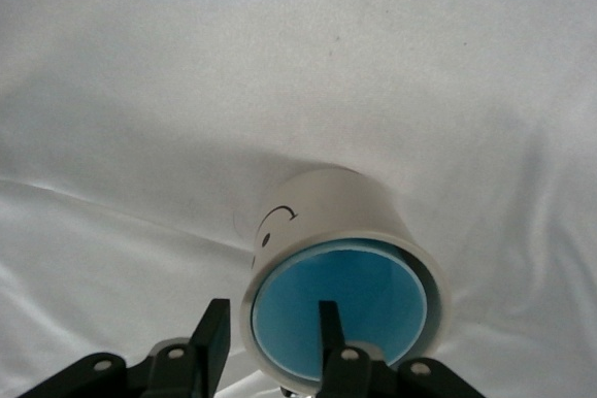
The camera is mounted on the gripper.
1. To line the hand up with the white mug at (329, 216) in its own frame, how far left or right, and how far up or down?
right by 2.4 cm / up by 4.6 cm
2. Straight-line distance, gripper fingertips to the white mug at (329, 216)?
5.5 cm
